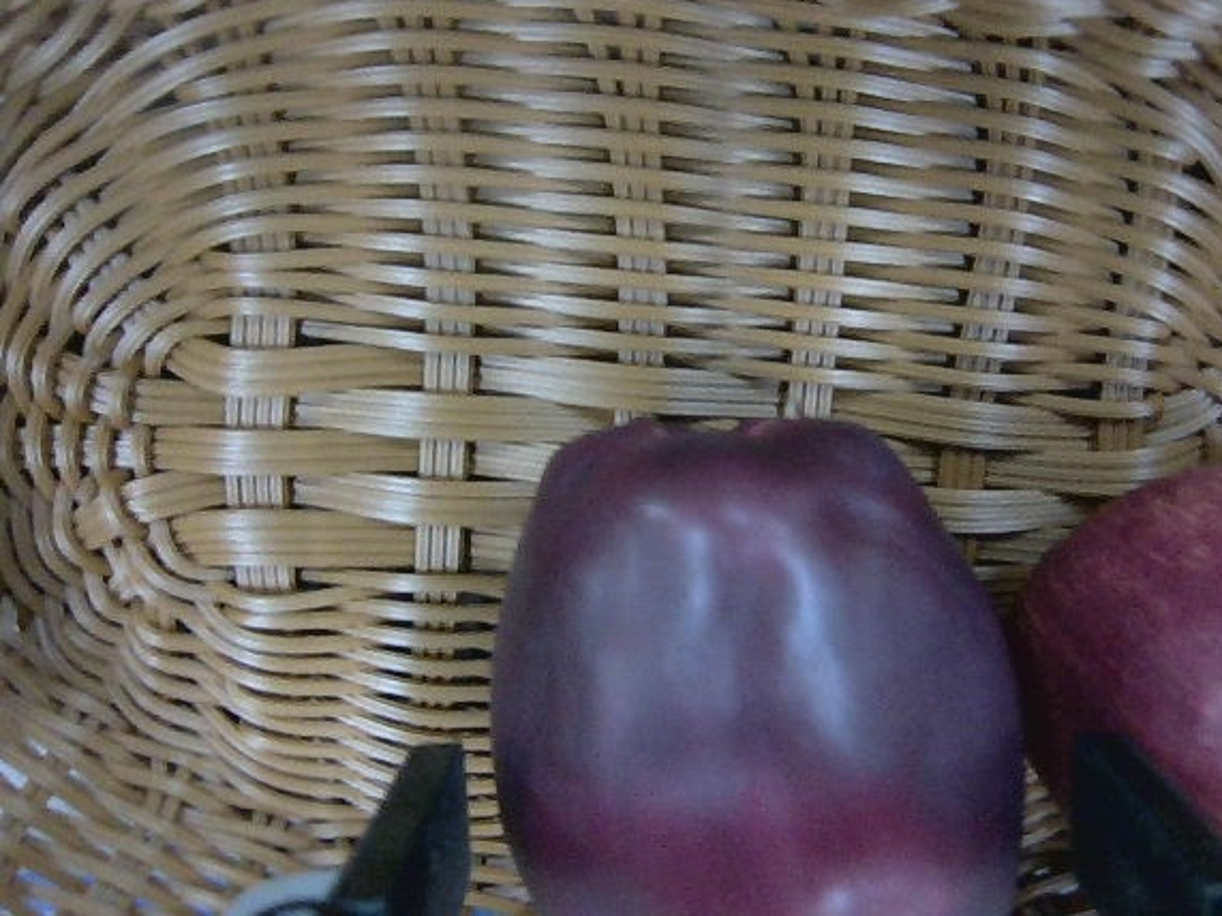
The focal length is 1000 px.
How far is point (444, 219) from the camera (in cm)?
16.9
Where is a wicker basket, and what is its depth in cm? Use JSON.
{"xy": [401, 189], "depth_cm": 16.9}
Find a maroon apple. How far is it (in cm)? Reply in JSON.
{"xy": [758, 692], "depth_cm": 12.4}
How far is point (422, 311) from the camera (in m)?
0.17
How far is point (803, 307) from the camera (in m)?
0.18
